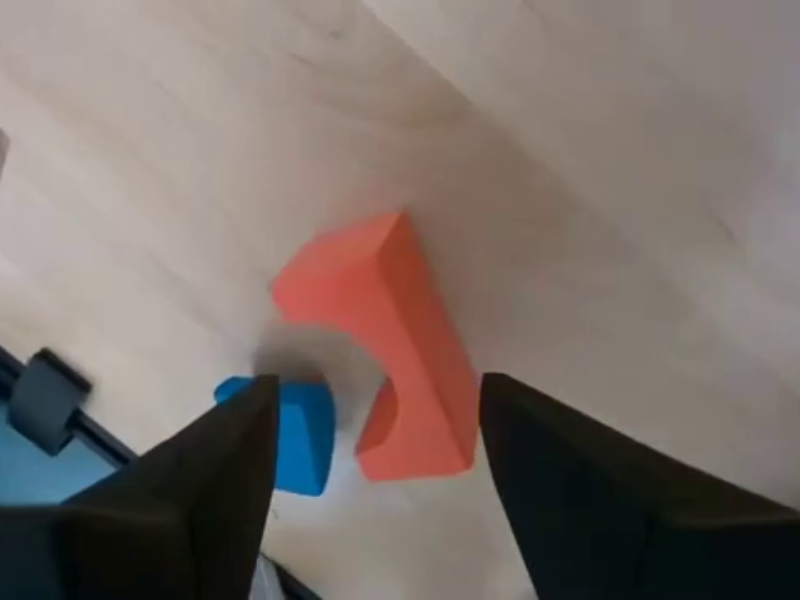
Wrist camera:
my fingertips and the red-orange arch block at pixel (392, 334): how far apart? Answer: about 2 cm
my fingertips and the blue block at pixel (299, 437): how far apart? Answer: about 6 cm
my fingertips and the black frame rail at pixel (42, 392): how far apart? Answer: about 17 cm
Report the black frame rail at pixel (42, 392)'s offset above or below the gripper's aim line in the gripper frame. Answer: 5 cm down
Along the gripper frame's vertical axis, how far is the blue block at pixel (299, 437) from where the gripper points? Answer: 4 cm down
